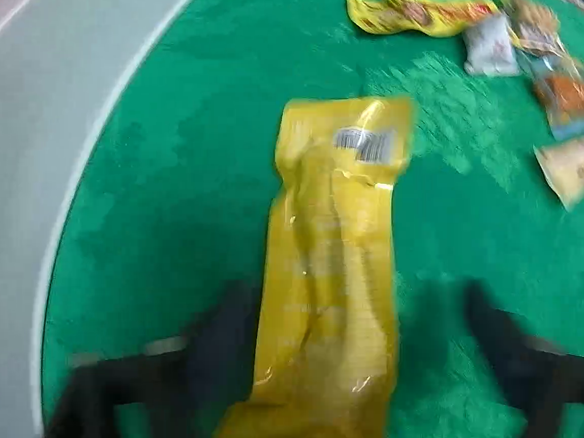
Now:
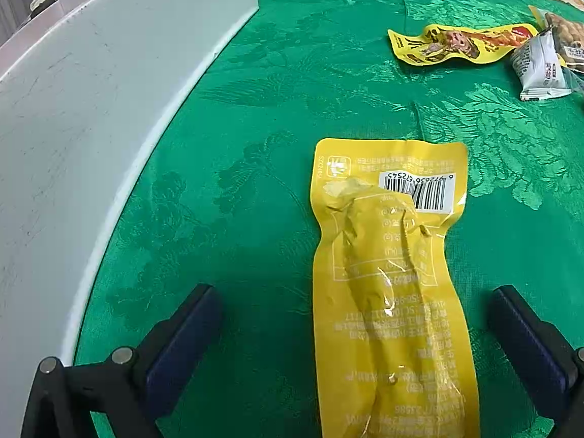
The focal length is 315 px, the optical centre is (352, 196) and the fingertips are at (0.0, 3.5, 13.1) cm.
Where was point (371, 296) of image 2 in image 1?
[309, 239]
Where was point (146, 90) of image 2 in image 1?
[113, 45]
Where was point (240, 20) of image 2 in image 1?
out of view
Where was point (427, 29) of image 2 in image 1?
out of view
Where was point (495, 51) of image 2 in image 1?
[451, 25]
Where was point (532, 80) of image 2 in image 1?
[479, 55]
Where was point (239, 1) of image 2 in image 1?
out of view
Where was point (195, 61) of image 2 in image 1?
[160, 14]
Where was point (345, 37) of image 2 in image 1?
out of view
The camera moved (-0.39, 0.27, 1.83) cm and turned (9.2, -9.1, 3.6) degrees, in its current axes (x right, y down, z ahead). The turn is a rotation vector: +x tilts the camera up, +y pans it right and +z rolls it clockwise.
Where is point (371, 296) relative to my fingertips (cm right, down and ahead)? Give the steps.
In image 1: (309, 239)
Lens distortion: too large to triangulate
Estimated depth ≈ 9.8 cm
Right of the camera ≈ 0.6 cm
Down from the camera ≈ 3.3 cm
From the fingertips = (right, down, depth) - fingertips = (0.6, 3.3, 9.8) - (0.0, 3.5, 13.1) = (0.6, -0.2, -3.3) cm
If I closed now, would that point be between the fingertips? maybe
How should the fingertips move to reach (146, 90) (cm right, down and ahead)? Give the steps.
In image 1: (113, 45)
Lens distortion: too large to triangulate
Estimated depth ≈ 14.6 cm
Right of the camera ≈ -12.0 cm
Down from the camera ≈ -6.2 cm
From the fingertips = (right, down, depth) - fingertips = (-12.0, -6.2, 14.6) - (0.0, 3.5, 13.1) = (-12.0, -9.7, 1.5) cm
If I closed now, would that point be between the fingertips? no
